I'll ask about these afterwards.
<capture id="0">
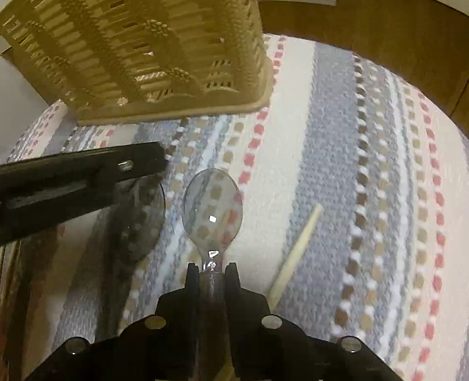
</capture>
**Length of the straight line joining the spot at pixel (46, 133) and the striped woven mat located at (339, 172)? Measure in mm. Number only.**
296

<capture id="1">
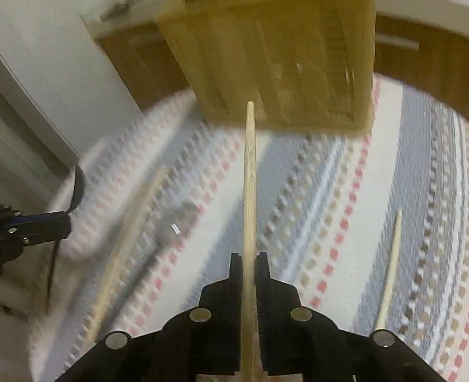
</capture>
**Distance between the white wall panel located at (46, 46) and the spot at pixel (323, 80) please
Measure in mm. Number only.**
679

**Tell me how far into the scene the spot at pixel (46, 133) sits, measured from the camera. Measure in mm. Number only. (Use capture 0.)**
235

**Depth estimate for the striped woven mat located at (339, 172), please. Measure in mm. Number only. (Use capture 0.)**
144

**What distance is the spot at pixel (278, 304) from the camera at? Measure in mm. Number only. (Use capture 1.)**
83

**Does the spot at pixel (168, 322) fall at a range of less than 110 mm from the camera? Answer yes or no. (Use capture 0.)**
Yes.

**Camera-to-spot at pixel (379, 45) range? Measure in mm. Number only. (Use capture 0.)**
275

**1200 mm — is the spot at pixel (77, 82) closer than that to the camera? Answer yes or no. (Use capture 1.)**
Yes.

